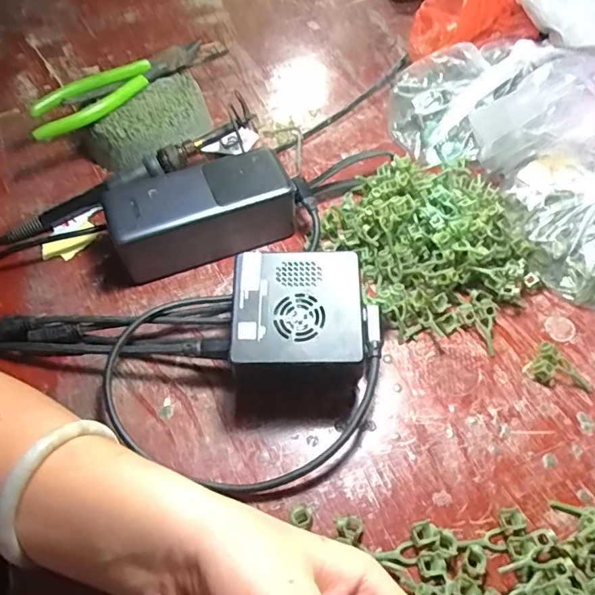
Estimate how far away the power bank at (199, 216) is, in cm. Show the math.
Edge pixels: (111, 243), (293, 187)
Actual size parallel to the image plane ≈ 13.9 cm
Size in pixels = √((293 - 111)² + (243 - 187)²) = 190 px
Focal length ≈ 510 px
Depth = focal length × actual size / size in pixels = 510 × 13.9 / 190 = 37.3 cm
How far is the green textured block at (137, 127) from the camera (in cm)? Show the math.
Edge pixels: (83, 152), (203, 95)
Actual size parallel to the image plane ≈ 11.1 cm
Size in pixels = √((203 - 83)² + (152 - 95)²) = 133 px
Depth = focal length × actual size / size in pixels = 510 × 11.1 / 133 = 42.6 cm
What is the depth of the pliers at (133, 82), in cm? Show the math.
Edge pixels: (32, 135), (218, 43)
Actual size parallel to the image plane ≈ 17.2 cm
Size in pixels = √((218 - 32)² + (135 - 43)²) = 208 px
Depth = focal length × actual size / size in pixels = 510 × 17.2 / 208 = 42.2 cm
